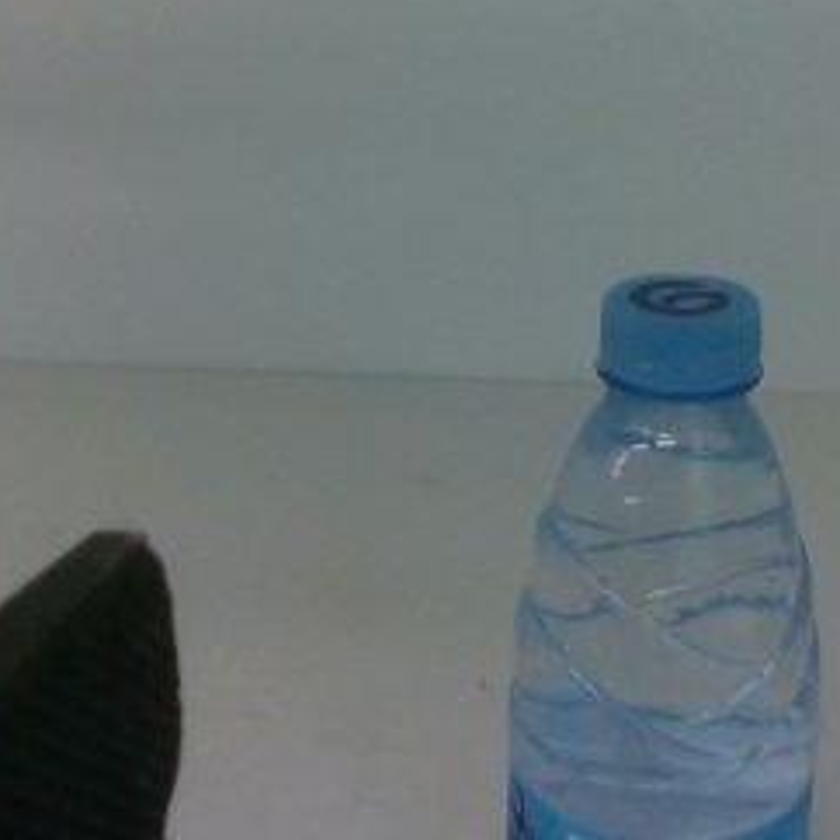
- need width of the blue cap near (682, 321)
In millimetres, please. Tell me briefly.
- The breadth of the blue cap near (682, 321) is about 30 millimetres.
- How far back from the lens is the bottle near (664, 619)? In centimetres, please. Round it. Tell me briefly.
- The camera is separated from the bottle near (664, 619) by 30 centimetres.
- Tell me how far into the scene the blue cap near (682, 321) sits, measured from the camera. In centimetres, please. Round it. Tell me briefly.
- The depth of the blue cap near (682, 321) is 30 centimetres.
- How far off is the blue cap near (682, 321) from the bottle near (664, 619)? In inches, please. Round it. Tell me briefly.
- Between the bottle near (664, 619) and the blue cap near (682, 321), the distance is 2 inches.
